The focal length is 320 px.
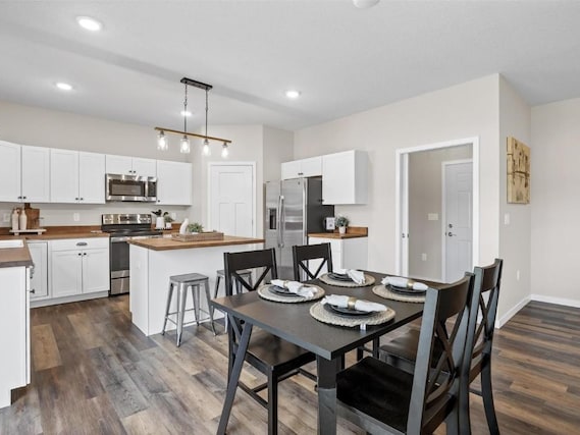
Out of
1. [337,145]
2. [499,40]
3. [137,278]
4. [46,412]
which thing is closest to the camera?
[46,412]

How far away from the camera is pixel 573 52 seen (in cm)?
288

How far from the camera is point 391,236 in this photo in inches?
168

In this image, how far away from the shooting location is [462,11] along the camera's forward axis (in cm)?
229

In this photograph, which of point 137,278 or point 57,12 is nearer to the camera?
point 57,12

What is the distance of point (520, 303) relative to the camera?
403cm

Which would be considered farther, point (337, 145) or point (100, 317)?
point (337, 145)

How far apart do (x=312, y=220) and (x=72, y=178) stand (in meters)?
3.39

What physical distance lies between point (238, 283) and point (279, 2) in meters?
1.94

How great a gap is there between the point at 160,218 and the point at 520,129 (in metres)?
5.18

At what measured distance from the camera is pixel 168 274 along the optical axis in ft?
10.8

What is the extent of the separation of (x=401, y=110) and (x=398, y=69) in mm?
992

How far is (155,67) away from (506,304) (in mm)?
4450

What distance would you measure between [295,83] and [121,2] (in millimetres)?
1847

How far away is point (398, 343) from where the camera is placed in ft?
6.03

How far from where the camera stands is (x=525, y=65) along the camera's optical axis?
10.3ft

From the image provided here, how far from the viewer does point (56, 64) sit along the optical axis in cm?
307

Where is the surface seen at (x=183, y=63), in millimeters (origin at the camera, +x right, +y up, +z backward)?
(-1016, 1472, -3080)

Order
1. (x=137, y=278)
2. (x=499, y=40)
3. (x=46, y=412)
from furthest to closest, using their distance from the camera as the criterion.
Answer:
(x=137, y=278) → (x=499, y=40) → (x=46, y=412)

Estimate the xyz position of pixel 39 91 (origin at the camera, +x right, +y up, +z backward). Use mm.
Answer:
(-2947, 1484, -3760)

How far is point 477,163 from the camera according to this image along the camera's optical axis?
137 inches

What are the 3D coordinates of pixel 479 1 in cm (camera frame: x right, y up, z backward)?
(127, 145, -219)
